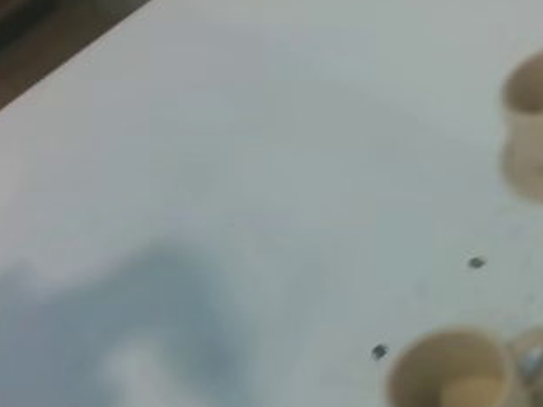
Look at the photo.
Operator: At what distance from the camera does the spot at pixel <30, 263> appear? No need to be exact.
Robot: About 66 centimeters.
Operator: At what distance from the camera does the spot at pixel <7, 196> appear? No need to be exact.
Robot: About 72 centimeters.
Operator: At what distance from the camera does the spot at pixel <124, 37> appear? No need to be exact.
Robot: About 81 centimeters.
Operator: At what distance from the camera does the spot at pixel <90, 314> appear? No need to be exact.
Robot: About 61 centimeters.
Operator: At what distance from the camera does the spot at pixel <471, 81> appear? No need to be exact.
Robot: About 62 centimeters.
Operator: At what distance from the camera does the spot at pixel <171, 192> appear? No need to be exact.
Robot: About 65 centimeters.
